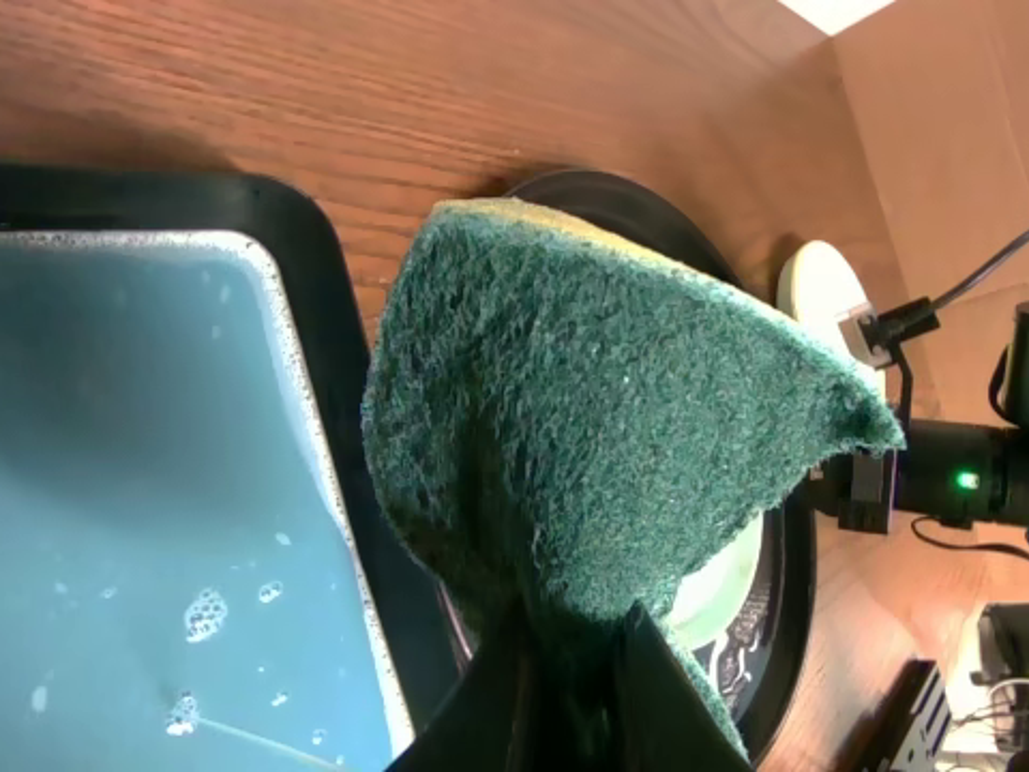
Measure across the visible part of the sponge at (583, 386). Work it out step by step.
True span ≈ 5.5 cm
Edge pixels: (393, 527), (723, 284)
Apparent span = sqrt((723 - 393)^2 + (527 - 284)^2) = 410 px
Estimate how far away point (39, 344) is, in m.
0.207
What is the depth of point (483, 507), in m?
0.090
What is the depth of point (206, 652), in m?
0.222
